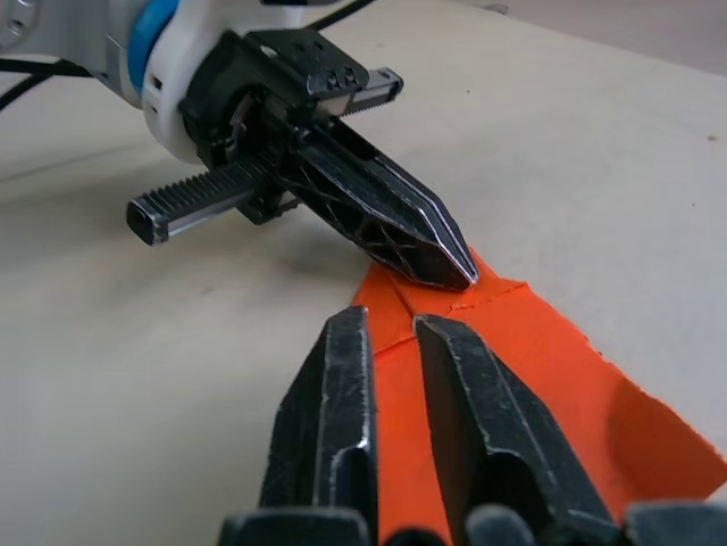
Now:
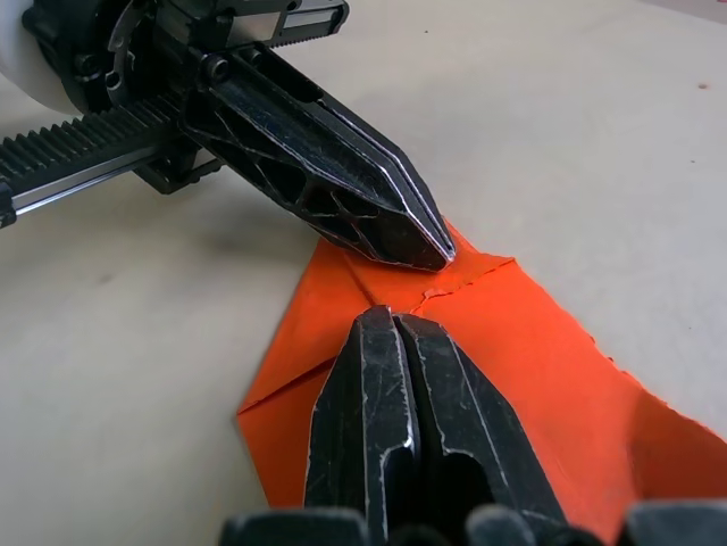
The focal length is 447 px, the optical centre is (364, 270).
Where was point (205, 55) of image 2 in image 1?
[296, 128]
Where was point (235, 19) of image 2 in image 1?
[318, 103]
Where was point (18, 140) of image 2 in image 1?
[171, 187]
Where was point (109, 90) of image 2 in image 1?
[226, 150]
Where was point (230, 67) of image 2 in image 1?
[312, 136]
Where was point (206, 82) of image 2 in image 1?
[295, 146]
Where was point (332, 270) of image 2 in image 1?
[385, 289]
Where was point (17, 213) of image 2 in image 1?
[168, 236]
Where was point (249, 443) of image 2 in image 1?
hidden
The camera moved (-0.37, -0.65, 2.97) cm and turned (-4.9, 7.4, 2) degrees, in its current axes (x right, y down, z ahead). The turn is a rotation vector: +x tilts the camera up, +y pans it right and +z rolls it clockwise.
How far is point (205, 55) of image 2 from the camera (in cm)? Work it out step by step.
In image 1: (296, 128)
Lens distortion: small
Corrected for the turn = (296, 128) rotated by (4.9, -7.4, -2) degrees = (226, 83)
Shift in y = 83 − 55 = 28 px
Pixels from centre = 83 − 270 = -187 px
Depth = (focal length × move down − pixels from centre × move ahead) / shift = (447 × (-0.65) − (-187) × 2.97) / 28 = (-290.55 − (-555.39)) / 28 = 264.84 / 28 = 9.5 cm
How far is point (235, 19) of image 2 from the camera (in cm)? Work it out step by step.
In image 1: (318, 103)
Lens distortion: small
Corrected for the turn = (318, 103) rotated by (4.9, -7.4, -2) degrees = (249, 56)
Shift in y = 56 − 19 = 37 px
Pixels from centre = 56 − 270 = -214 px
Depth = (focal length × move down − pixels from centre × move ahead) / shift = (447 × (-0.65) − (-214) × 2.97) / 37 = (-290.55 − (-635.58)) / 37 = 345.03 / 37 = 9.3 cm
